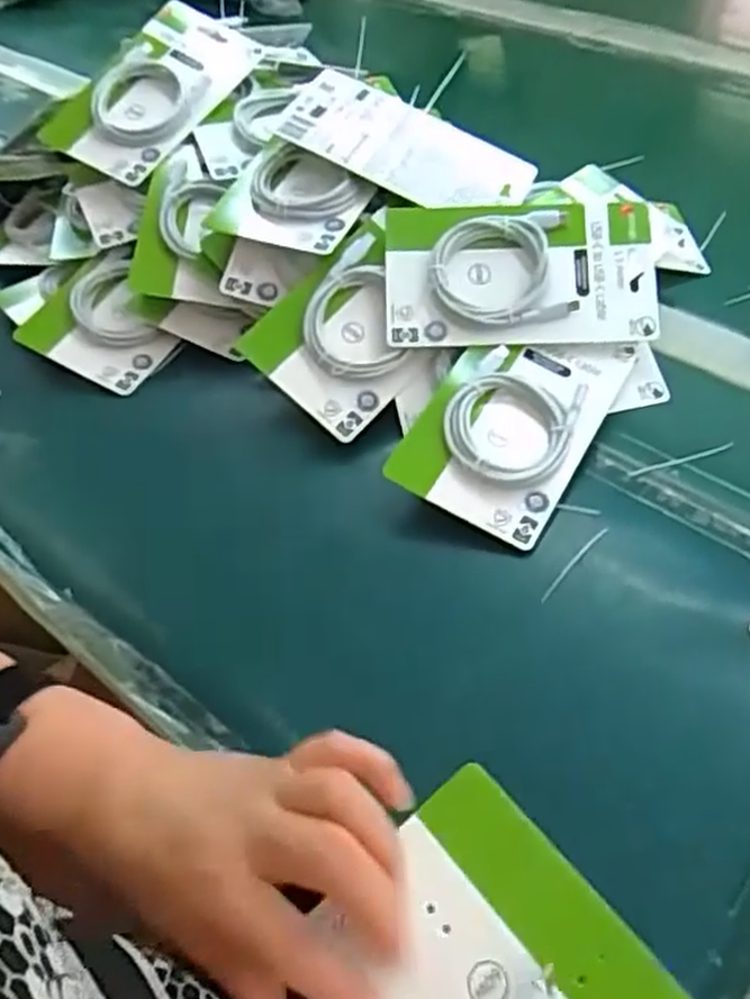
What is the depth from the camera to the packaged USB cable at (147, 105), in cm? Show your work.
Opposite edges: (219, 21), (80, 163)
Actual size across the line of sight ≈ 16.7 cm
Size in the image = √((219 - 80)² + (163 - 21)²) = 199 px
Focal length ≈ 830 px
Distance = focal length × actual size / size in the image = 830 × 16.7 / 199 = 69.7 cm
